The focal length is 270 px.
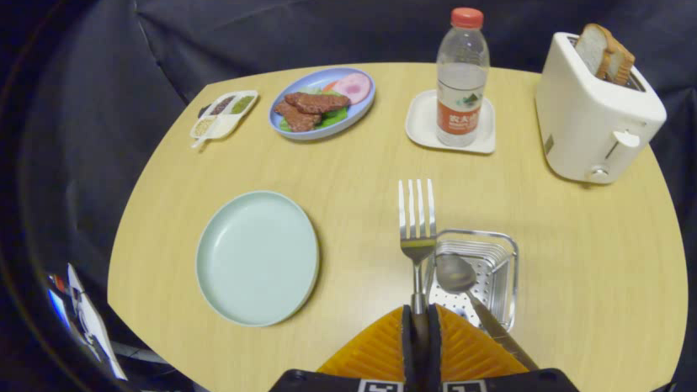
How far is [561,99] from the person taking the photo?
9.16 inches

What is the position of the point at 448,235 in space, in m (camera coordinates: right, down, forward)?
(0.116, 0.055, 0.302)

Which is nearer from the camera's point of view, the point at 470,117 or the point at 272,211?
the point at 470,117

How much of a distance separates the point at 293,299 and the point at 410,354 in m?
0.246

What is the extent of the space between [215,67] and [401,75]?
2.306ft

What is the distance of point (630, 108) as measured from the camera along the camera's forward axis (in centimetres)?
13.9

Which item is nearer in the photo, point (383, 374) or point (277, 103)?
point (383, 374)

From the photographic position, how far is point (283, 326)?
0.964 ft

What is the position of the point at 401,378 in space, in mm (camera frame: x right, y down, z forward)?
(12, 71, 71)

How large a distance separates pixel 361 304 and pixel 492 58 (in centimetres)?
66.5

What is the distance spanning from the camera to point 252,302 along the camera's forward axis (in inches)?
12.48

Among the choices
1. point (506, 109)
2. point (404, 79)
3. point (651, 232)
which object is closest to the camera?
point (651, 232)

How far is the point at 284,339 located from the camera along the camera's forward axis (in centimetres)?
28.4

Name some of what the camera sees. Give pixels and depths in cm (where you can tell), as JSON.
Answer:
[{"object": "white square coaster", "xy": [424, 127], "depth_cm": 40.0}, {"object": "pale green plate", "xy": [258, 257], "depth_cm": 35.2}, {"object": "spoon", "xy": [458, 277], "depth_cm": 24.8}, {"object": "wire cutlery holder", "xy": [504, 262]}, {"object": "small seasoning tray", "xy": [224, 114], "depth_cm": 55.8}, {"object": "water bottle", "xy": [462, 81]}]

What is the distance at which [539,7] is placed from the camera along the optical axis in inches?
13.15

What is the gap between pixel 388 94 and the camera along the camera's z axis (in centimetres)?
47.3

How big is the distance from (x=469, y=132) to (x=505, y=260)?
0.198 metres

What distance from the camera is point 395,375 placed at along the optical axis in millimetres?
72
